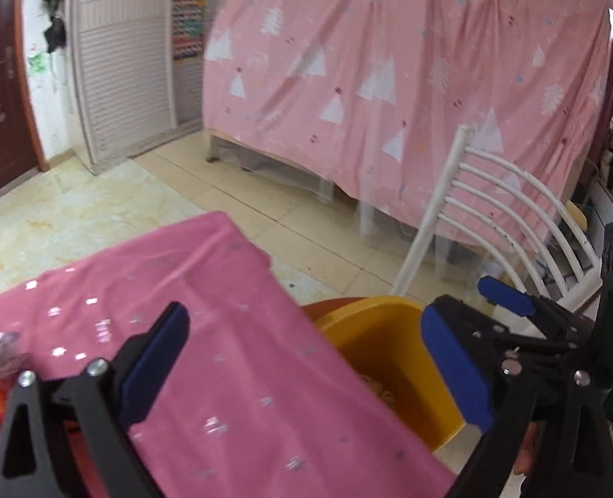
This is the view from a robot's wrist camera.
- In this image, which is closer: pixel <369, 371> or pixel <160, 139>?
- Pixel <369, 371> and pixel <160, 139> differ in depth, and the closer of them is pixel <369, 371>.
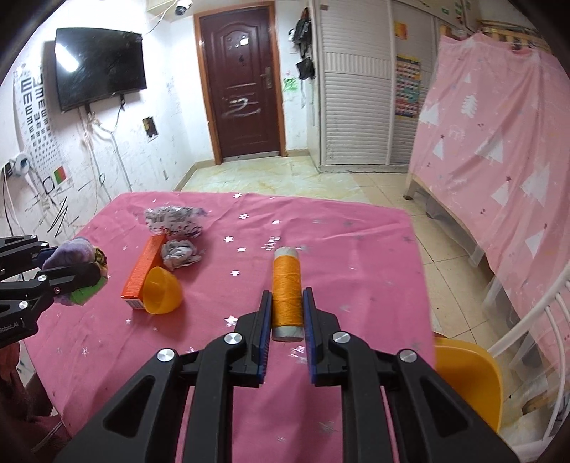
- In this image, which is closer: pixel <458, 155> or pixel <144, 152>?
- Pixel <458, 155> and pixel <144, 152> differ in depth, and the closer of them is pixel <458, 155>.
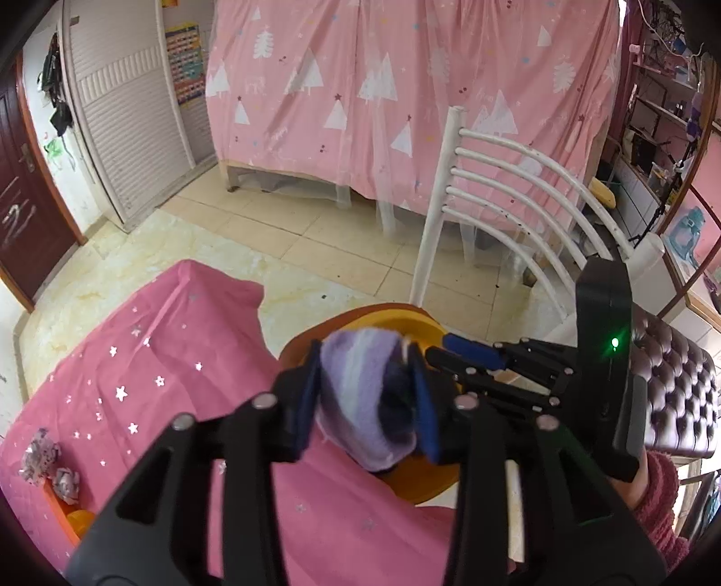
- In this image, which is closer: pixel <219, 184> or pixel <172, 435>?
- Pixel <219, 184> and pixel <172, 435> differ in depth, and the closer of them is pixel <172, 435>.
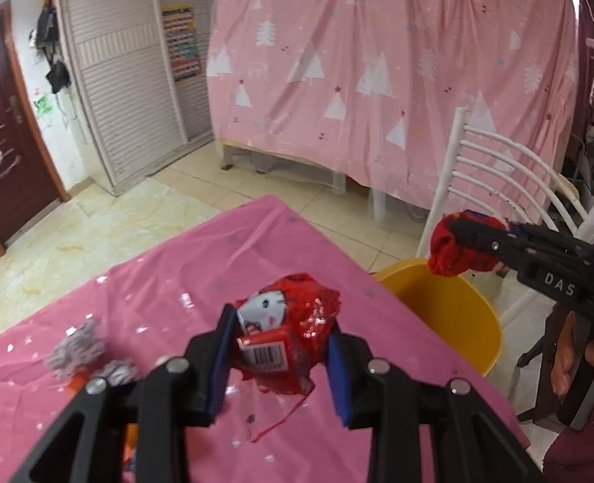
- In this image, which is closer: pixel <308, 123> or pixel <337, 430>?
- Pixel <308, 123> and pixel <337, 430> differ in depth, and the closer of them is pixel <337, 430>.
